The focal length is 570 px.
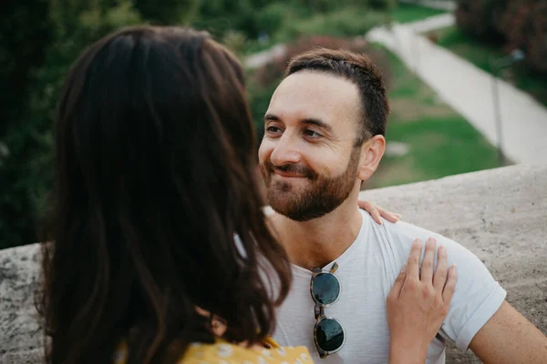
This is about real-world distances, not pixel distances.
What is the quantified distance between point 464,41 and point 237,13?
526 inches

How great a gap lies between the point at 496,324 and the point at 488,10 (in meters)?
31.4

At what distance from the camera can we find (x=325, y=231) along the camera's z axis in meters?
2.16

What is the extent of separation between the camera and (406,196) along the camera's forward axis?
2777 mm

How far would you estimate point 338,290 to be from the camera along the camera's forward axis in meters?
2.01

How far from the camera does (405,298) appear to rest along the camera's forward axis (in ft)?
6.34

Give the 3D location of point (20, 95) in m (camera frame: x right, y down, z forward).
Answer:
(-5.93, -2.04, 13.46)

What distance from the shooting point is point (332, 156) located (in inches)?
86.2

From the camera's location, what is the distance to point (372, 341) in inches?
78.7

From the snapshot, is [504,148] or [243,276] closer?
[243,276]

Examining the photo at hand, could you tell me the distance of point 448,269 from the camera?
6.43ft

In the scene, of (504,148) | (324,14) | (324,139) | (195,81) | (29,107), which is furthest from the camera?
(324,14)

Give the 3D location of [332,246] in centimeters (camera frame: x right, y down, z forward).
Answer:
(22, 24, 215)

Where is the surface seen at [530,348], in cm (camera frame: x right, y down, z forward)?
(83, 54, 185)

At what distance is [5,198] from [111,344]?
1131 centimetres

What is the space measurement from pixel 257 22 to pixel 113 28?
18.5 metres

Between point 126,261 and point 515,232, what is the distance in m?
1.84

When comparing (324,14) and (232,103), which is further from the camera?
(324,14)

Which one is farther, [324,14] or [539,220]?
[324,14]

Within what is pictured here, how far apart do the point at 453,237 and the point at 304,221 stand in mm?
740

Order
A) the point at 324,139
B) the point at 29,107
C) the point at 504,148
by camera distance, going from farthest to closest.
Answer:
the point at 504,148
the point at 29,107
the point at 324,139

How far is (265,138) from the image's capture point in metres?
2.28

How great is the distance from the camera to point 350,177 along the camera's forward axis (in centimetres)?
224
